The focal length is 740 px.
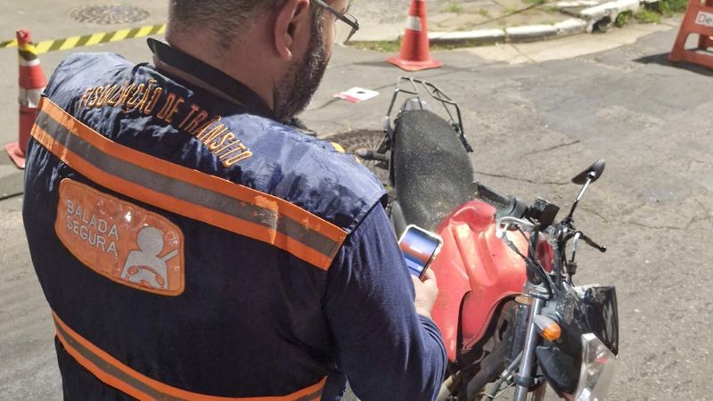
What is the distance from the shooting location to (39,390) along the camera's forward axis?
340 cm

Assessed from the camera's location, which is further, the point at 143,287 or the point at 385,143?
the point at 385,143

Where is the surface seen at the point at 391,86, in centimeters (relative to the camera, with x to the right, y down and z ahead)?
(35, -112, 731)

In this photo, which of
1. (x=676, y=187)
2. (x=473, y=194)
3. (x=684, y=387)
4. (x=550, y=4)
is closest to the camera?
(x=473, y=194)

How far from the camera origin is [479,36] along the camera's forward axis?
9078mm

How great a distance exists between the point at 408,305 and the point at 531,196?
401 centimetres

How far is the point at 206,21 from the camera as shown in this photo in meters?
1.33

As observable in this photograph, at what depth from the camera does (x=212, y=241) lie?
1.31 metres

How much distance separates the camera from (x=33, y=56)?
527 centimetres

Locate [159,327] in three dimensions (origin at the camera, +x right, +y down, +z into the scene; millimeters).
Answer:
(-367, 237, 1378)

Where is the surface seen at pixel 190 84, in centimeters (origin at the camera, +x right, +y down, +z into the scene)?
(-31, -22, 137)

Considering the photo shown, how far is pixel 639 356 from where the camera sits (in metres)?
3.82

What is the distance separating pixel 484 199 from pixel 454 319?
0.43 meters

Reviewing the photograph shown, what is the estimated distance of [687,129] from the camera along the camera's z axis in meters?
6.64

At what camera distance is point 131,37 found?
27.2 feet

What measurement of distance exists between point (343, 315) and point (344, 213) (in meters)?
0.19

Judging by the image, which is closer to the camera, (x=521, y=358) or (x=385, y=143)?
(x=521, y=358)

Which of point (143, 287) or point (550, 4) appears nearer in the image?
point (143, 287)

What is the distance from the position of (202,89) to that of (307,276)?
40 centimetres

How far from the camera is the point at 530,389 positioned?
2.35m

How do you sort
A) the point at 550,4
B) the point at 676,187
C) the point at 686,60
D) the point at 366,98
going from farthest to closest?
the point at 550,4, the point at 686,60, the point at 366,98, the point at 676,187

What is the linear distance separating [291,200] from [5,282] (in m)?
3.40

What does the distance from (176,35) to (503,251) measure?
1.49 m
